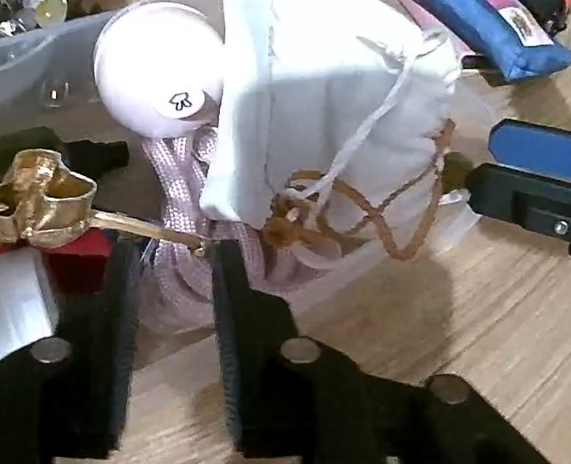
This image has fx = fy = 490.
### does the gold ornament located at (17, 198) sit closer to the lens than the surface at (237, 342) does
No.

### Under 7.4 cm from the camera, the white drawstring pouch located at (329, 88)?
No.

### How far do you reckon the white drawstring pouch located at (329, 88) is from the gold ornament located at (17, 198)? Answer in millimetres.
The distance of the white drawstring pouch located at (329, 88) from the gold ornament located at (17, 198) is about 101 mm.

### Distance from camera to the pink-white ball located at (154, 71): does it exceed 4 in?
Yes.

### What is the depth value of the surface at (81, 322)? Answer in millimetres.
Along the camera's viewing axis, the surface at (81, 322) is 86 mm out.

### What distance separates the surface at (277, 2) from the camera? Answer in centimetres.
The surface at (277, 2) is at a depth of 15.9 cm.

